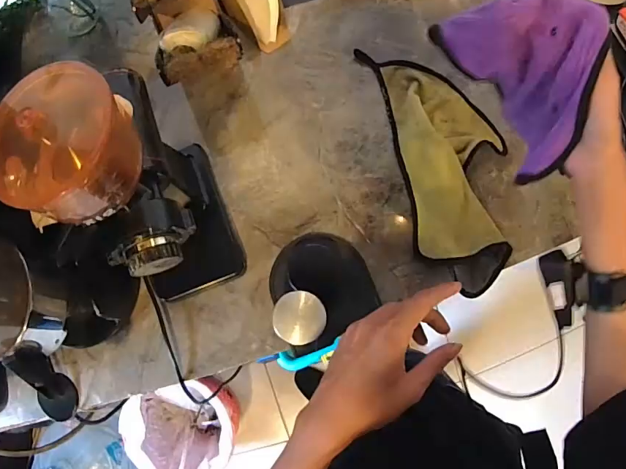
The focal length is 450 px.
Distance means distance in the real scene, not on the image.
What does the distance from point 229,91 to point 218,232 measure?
22.1 cm

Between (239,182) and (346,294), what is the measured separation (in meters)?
0.21

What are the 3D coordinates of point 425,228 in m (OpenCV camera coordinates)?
(0.145, -0.008, 0.569)

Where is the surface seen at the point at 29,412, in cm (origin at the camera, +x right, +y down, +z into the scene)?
(-44.2, 27.6, 56.2)

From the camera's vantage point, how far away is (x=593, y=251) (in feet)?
1.10

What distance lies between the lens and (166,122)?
2.102 feet

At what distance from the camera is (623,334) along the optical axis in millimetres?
317

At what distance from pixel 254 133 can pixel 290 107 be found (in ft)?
0.21

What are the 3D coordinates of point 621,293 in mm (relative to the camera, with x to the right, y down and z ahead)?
(265, 47, 317)

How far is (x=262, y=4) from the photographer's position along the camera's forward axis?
0.61 metres

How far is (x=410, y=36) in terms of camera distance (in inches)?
25.65

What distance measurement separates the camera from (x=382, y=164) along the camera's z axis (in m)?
0.61

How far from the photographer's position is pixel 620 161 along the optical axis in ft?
0.98

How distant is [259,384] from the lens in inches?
58.35

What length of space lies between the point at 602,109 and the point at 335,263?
37.1 cm

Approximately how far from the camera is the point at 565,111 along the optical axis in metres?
0.31

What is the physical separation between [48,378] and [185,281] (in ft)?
0.75

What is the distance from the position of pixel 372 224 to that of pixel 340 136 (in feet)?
0.43
